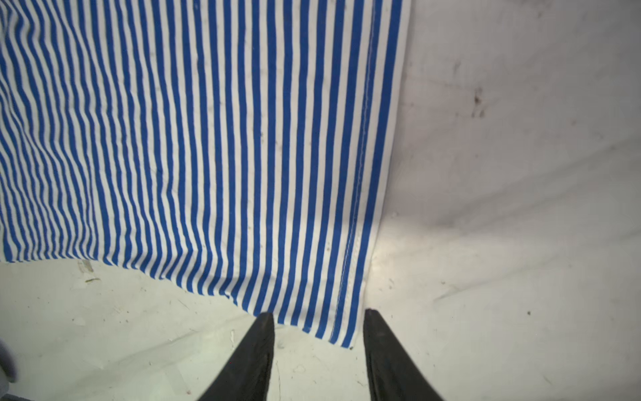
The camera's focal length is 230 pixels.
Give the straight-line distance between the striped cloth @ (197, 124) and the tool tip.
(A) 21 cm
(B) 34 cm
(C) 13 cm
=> C
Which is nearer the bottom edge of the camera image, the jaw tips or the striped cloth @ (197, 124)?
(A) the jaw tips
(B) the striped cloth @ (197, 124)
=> A
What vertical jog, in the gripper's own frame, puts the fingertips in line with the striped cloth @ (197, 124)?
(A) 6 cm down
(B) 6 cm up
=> B
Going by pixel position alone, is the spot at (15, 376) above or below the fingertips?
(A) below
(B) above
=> A
